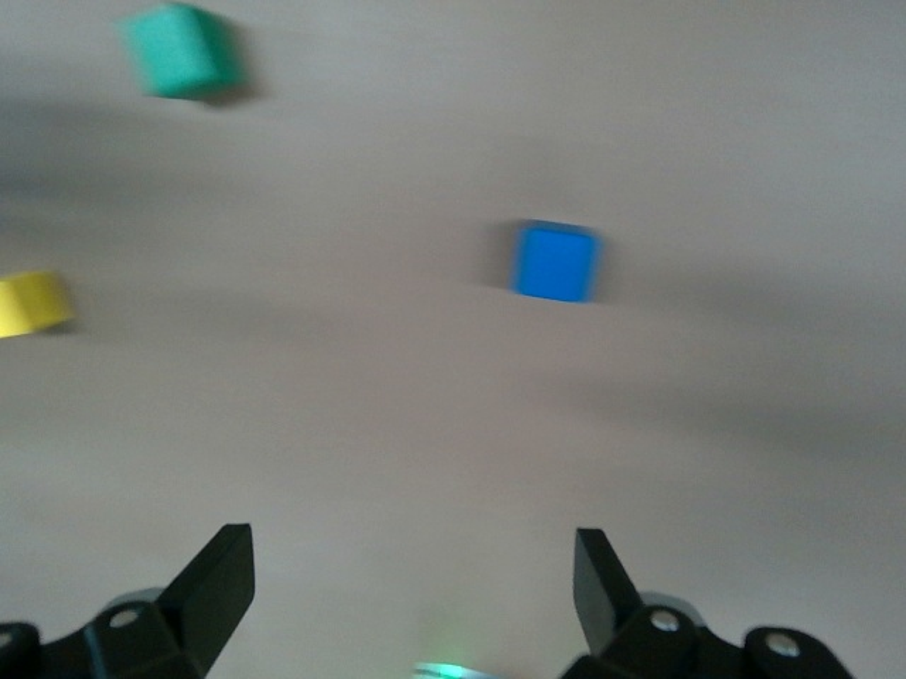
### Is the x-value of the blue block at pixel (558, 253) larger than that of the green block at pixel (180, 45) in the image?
yes

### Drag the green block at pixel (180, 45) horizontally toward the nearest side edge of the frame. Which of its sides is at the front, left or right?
left

